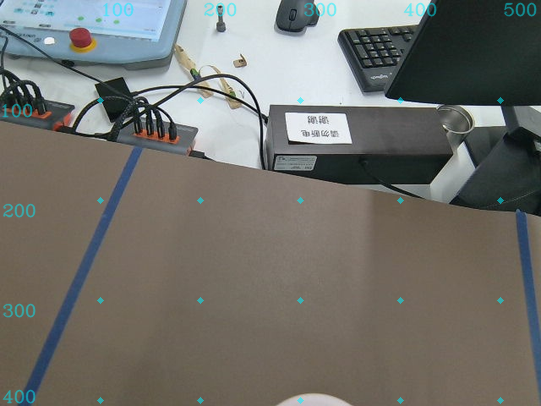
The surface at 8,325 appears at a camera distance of 12.1 in.
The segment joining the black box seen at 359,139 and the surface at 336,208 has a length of 5.3 in.
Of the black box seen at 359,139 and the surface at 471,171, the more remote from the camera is the surface at 471,171.
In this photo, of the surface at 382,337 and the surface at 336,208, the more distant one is the surface at 336,208.
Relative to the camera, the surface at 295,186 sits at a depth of 15.7 in.
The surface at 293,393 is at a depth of 11.9 in.
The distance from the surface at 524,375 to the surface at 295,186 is 10.1 in.
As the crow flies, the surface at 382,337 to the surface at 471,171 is 13.4 in.
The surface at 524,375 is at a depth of 12.8 in.
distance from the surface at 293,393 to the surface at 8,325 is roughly 9.1 in
